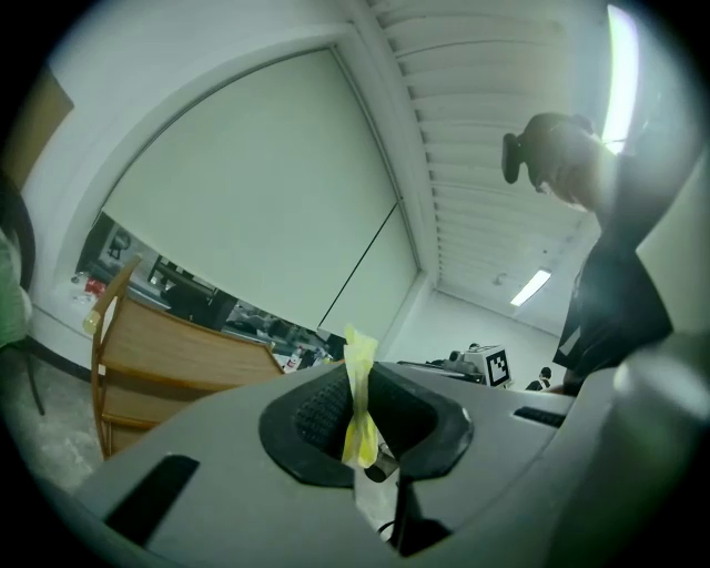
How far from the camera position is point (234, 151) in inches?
24.77

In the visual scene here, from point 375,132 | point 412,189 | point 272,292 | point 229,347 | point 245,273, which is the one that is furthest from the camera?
point 412,189

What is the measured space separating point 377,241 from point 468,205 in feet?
4.298

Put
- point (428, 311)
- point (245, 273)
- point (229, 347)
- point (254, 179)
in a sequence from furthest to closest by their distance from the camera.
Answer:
point (428, 311) → point (245, 273) → point (254, 179) → point (229, 347)

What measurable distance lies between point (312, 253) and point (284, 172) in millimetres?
606

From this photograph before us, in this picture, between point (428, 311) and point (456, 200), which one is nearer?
point (456, 200)

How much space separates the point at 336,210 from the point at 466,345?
11.971 ft

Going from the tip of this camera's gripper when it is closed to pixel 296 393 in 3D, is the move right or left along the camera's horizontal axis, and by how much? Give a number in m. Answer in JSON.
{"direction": "left", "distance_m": 0.035}

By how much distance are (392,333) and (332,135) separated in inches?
117.21

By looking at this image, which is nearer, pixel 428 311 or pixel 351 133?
pixel 351 133

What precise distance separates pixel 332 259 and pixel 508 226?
7.319 feet

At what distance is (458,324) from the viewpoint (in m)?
3.355

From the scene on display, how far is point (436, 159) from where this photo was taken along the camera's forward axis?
156.1 centimetres

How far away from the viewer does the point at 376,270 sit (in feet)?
6.820

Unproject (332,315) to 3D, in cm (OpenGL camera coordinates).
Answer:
(-26.4, -34.7, -167.6)

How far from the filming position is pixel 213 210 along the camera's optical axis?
668 millimetres

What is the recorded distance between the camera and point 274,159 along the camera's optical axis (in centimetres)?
80.8

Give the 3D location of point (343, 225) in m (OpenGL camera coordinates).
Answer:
(-0.130, 0.493, -1.422)

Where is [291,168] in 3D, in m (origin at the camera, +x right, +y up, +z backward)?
(-0.427, 0.728, -0.907)

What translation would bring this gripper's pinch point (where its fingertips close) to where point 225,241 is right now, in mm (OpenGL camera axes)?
(-738, 277, -660)

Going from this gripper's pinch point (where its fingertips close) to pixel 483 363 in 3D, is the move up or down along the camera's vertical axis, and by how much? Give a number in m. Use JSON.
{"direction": "down", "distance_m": 0.076}

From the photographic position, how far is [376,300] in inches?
91.43

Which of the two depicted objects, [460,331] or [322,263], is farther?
[460,331]

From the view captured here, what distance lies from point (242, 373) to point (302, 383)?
0.618 m

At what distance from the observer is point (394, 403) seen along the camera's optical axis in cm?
7.8

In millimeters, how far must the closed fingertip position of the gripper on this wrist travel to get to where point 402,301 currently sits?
3156

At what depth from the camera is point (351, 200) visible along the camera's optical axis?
139.3 centimetres
